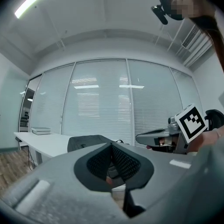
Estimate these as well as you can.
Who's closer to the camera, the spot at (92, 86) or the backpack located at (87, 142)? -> The backpack located at (87, 142).
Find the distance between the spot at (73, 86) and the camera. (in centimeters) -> Around 105.1 cm.
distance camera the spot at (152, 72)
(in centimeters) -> Around 109.1 cm.
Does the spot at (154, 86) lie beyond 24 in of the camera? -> Yes.
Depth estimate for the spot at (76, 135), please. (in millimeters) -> Around 884 mm.
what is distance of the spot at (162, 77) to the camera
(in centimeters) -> Around 106.5 cm.
